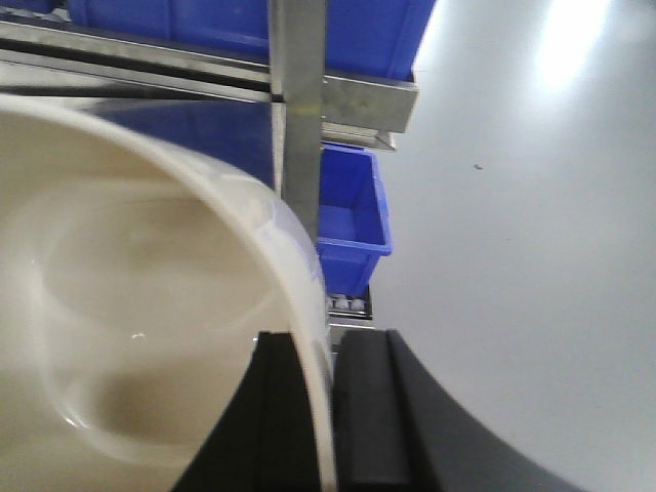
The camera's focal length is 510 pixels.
How far is pixel x=21, y=31 from pixel x=520, y=50?
1) 143.9 centimeters
2) 233.8 centimeters
Answer: 2
Quick check: how far is the white bin near x=133, y=288 from pixel x=108, y=449?
1) 34.5 centimeters
2) 5.1 centimeters
3) 18.2 centimeters
4) 9.6 centimeters
Answer: 2
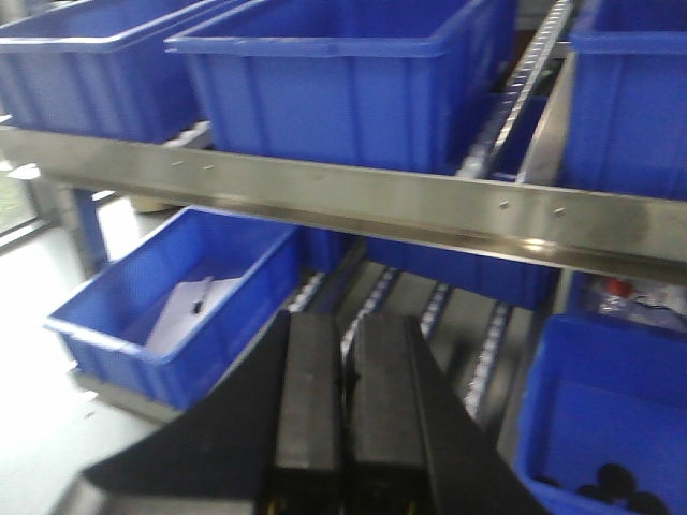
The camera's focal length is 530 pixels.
How far is pixel x=276, y=262 from the blue crate near x=172, y=311?
1) 229.5 centimeters
2) 117.5 centimeters
3) 60.2 centimeters
4) 30.8 centimeters
Answer: 4
Quick check: how far is pixel x=121, y=327 from pixel x=33, y=73?
1) 129.5 centimeters
2) 64.8 centimeters
Answer: 2
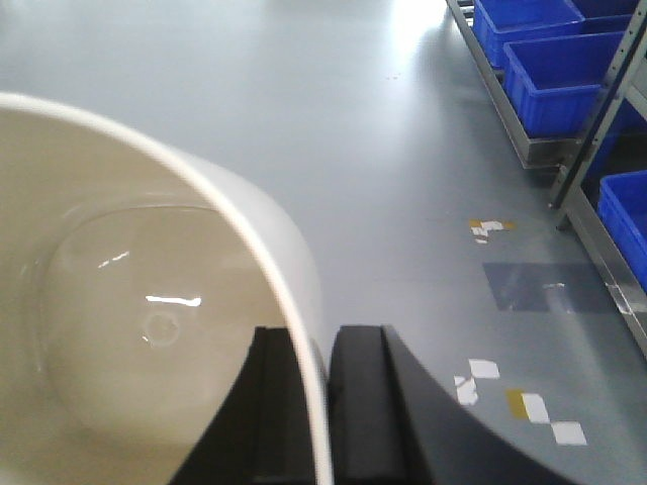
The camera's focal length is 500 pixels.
How far is pixel x=304, y=306 from the white bin near x=131, y=302?
1) 6.7 centimeters
2) 10.5 centimeters
3) 16.4 centimeters
Answer: 2
Quick check: how far is pixel x=373, y=18 from pixel x=97, y=335?
1) 756.5 centimeters
2) 1230.3 centimeters
3) 286.0 centimeters
4) 465.2 centimeters
Answer: 3
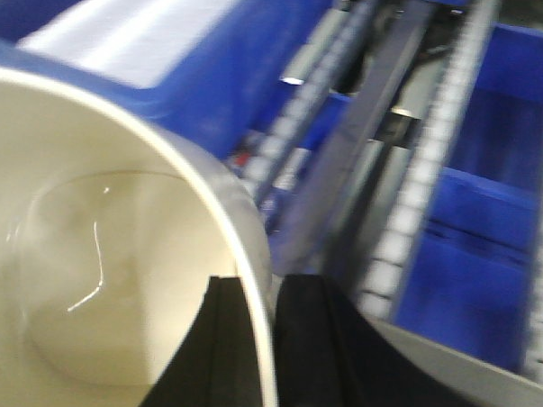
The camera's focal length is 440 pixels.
How far is pixel x=332, y=275 from the white bin near x=99, y=254?
1) 57.5 centimeters
2) 29.4 centimeters
3) 15.0 centimeters
4) 112.7 centimeters
Answer: 2
Quick check: how far is pixel x=262, y=157 from pixel x=167, y=353?
1) 19.5 centimeters
2) 38.7 centimeters
Answer: 2
